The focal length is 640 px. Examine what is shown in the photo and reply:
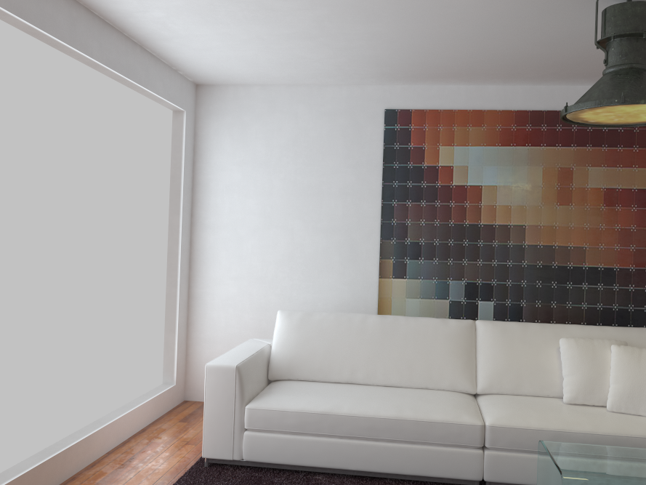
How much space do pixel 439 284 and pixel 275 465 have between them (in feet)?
6.31

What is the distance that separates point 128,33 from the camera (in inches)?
152

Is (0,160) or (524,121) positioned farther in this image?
(0,160)

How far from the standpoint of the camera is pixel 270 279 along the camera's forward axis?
5.03 m

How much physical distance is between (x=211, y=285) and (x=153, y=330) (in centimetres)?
158

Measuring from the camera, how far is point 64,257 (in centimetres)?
629

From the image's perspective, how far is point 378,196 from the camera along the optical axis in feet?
16.1

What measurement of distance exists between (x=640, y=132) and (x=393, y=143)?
5.83ft

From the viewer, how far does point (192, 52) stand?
422 cm

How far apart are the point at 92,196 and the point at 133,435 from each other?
298cm

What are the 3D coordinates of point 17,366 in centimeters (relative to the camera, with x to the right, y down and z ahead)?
(-280, 114, 595)

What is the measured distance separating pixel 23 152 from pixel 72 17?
333 cm

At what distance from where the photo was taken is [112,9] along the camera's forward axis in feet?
11.3

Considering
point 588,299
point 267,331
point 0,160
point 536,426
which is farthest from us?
point 0,160

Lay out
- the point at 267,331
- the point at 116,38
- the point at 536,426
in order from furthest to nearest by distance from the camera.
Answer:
the point at 267,331 > the point at 116,38 > the point at 536,426

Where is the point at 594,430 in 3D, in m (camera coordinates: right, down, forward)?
(1.40, 0.97, 3.32)

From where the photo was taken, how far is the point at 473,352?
4038mm

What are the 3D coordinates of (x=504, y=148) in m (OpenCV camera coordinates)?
(1.35, -0.70, 4.76)

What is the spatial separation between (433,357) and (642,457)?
1.32 meters

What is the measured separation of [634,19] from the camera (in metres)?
2.87

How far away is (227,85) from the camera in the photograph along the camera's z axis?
5082mm

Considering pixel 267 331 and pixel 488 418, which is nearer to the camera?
pixel 488 418

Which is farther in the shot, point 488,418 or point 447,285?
point 447,285
